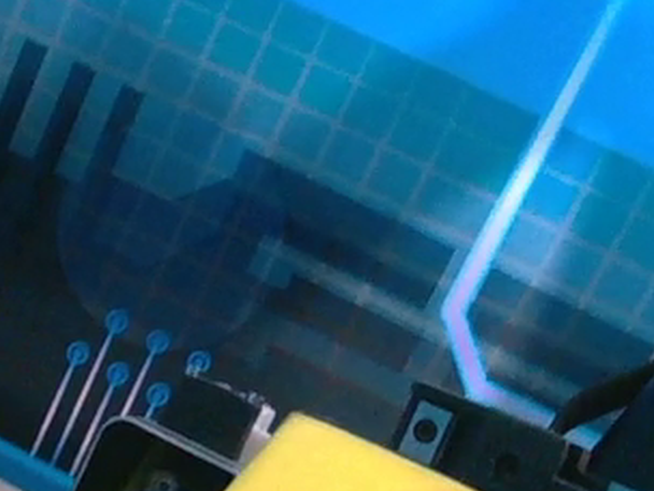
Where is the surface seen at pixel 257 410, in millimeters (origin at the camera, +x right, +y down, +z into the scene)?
(-18, 43, 217)

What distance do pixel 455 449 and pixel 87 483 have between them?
3.53 inches

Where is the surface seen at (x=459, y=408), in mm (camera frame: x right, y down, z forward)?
(30, 37, 192)

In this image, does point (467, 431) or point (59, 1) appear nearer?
point (467, 431)

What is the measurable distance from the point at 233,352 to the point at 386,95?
0.225 m

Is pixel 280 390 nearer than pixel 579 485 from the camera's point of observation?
No

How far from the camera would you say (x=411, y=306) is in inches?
25.20

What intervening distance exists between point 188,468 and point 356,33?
1.579 feet

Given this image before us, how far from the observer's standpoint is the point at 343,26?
0.632 m

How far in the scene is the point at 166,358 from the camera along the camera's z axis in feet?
2.135

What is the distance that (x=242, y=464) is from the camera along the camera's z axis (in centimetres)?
21.3

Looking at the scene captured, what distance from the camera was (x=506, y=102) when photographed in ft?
2.067

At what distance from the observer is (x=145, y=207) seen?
0.646 meters

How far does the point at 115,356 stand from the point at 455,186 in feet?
0.962

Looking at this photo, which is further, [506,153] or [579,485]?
[506,153]

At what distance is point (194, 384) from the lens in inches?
8.65

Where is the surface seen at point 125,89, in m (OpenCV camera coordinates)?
(-0.155, -0.120, 0.641)

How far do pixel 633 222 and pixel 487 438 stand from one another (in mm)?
489

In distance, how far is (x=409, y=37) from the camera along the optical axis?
0.630 meters

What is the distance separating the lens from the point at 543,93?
2.062 ft

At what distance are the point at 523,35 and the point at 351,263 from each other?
0.666 feet
